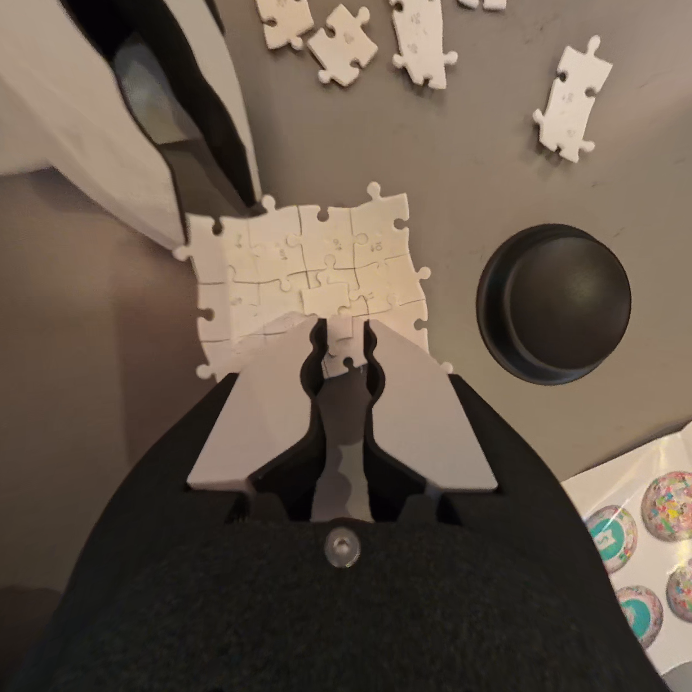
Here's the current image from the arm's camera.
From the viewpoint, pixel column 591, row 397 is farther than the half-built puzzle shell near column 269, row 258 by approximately 4cm.
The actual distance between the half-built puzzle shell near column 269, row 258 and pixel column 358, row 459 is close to 11cm.
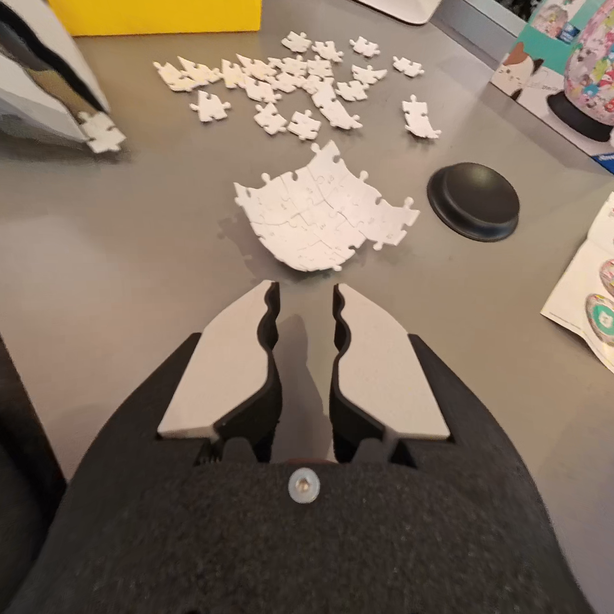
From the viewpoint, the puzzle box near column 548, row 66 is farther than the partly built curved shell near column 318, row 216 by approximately 9cm.
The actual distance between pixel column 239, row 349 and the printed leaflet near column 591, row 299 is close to 30cm.
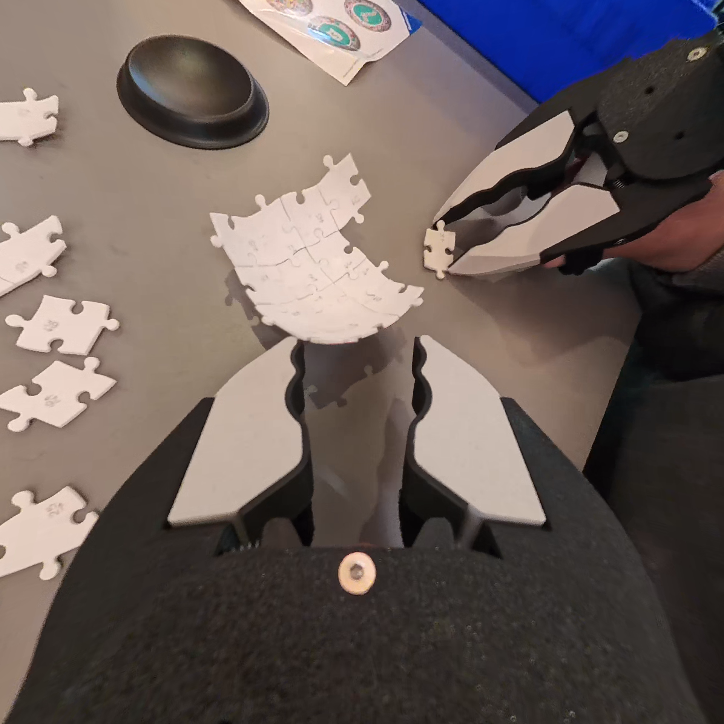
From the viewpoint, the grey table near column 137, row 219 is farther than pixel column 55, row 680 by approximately 13cm.
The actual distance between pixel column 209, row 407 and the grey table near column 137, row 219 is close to 15cm.
